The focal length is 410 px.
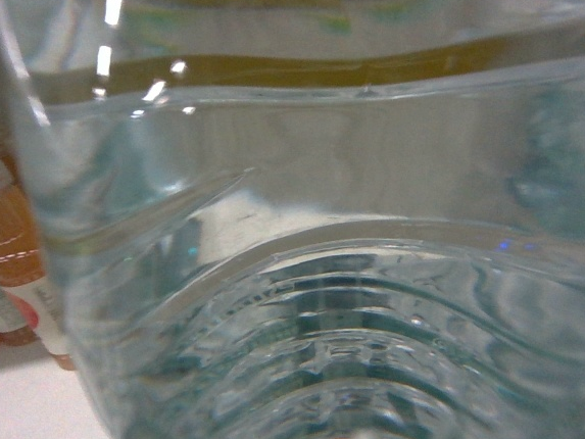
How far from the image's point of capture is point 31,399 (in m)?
0.360

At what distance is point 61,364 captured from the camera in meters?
0.378

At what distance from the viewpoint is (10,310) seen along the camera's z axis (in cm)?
40.1

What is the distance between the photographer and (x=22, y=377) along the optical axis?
38.5 centimetres

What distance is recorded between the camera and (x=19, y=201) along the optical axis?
0.310 m

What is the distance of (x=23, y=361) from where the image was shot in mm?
402
